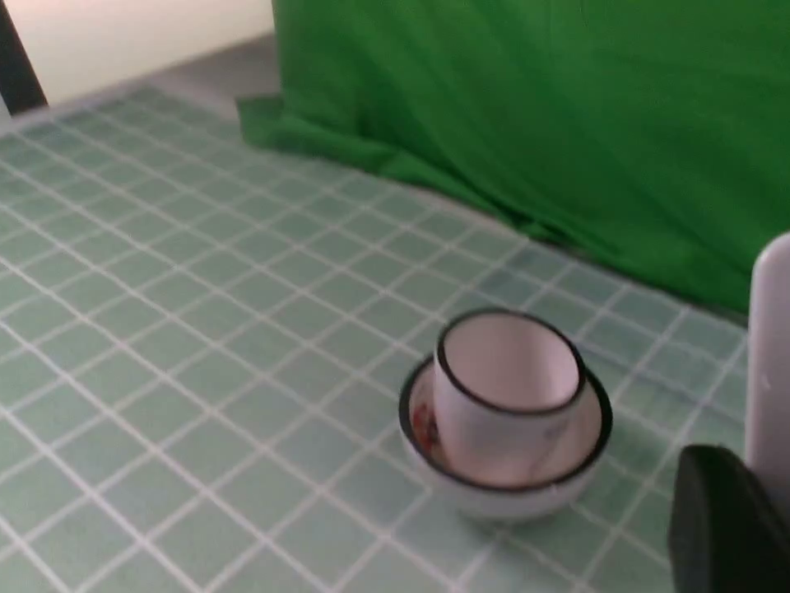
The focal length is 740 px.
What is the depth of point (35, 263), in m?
0.57
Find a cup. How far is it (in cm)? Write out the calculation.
Pixel: (510, 369)
Edges: (510, 310), (510, 484)
Size in the image = 484 - 310 = 174 px
Physical size ≈ 9.3 cm
Distance from the camera = focal length * physical size / size in the image = 740 * 9.3 / 174 = 39.6 cm
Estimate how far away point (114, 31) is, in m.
1.07
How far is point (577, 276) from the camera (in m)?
0.58
